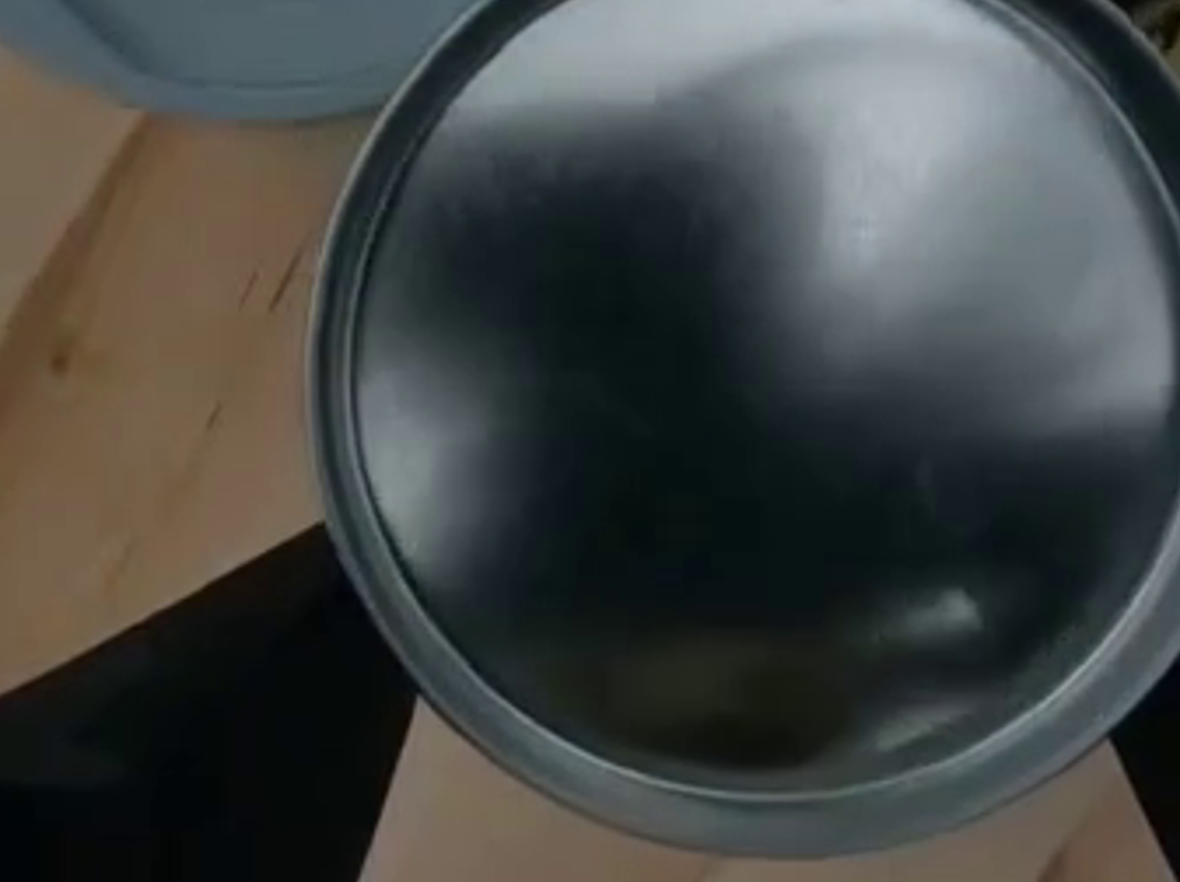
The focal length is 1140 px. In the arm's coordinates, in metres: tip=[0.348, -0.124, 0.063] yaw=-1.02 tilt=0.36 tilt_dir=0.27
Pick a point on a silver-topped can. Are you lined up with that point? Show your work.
Silver-topped can: pixel (793, 362)
Where the gripper would land: (766, 551)
Error right in the image ≈ -0.003 m
Error up in the image ≈ 0.018 m
Image right, in the arm's axes = (cos(yaw), sin(yaw)) = (cos(-1.02), sin(-1.02)) = (0.523, -0.852)
Image up, in the arm's axes = (-sin(yaw), cos(yaw)) = (0.852, 0.523)
Move = error right · image right + error up · image up = -0.003 · (0.523, -0.852) + 0.018 · (0.852, 0.523) = (0.014, 0.012) m
Goal = tip + move = (0.348, -0.124) + (0.014, 0.012) = (0.362, -0.112) m
Length of the move = √(0.014² + 0.012²) = 0.018 m
Lined up (within 0.02 m)? 0.018 < 0.02, so yes
